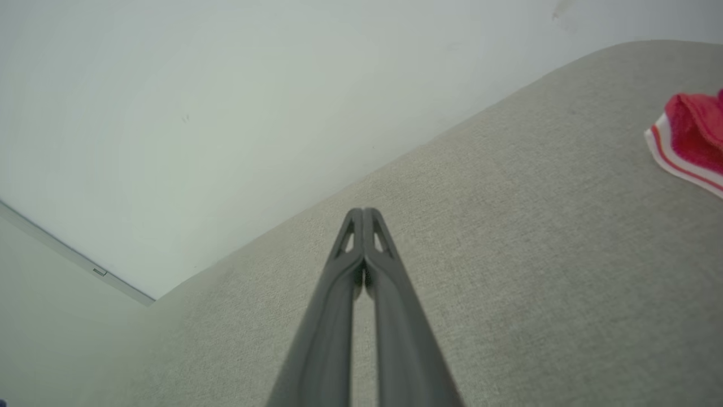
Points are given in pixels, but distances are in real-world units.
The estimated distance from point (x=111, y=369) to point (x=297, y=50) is 0.675 m.
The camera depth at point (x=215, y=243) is 0.809 m.
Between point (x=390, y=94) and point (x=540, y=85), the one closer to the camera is point (x=540, y=85).
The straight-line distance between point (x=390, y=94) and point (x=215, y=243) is 0.645 m.
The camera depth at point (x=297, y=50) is 0.527 m.
